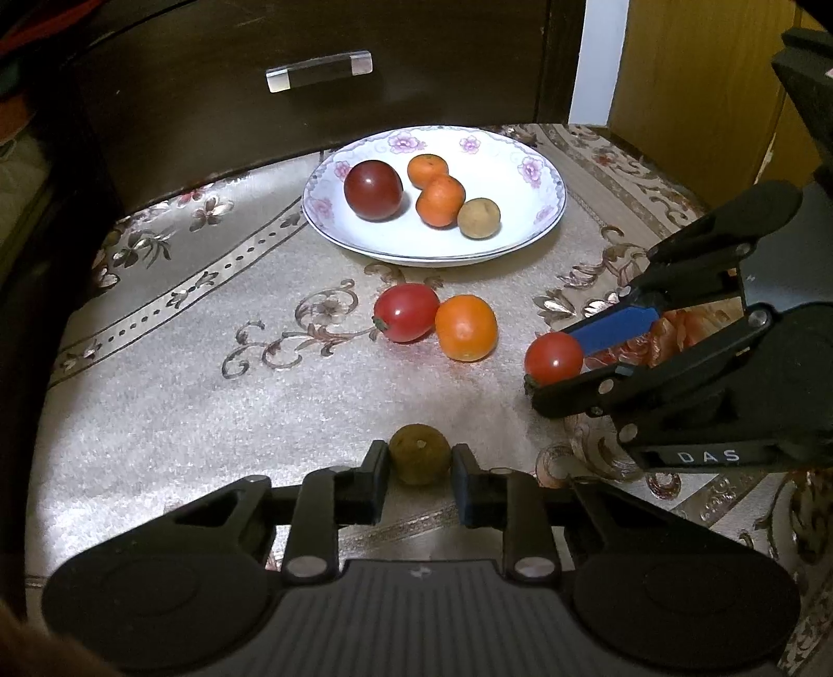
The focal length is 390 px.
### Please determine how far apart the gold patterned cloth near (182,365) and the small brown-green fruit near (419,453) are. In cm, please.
15.3

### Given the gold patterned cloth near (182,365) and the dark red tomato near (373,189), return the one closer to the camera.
gold patterned cloth

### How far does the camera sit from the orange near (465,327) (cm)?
18.1

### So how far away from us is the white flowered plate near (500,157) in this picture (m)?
0.282

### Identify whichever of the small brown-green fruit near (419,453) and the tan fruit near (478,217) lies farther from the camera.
tan fruit

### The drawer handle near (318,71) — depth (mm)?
249

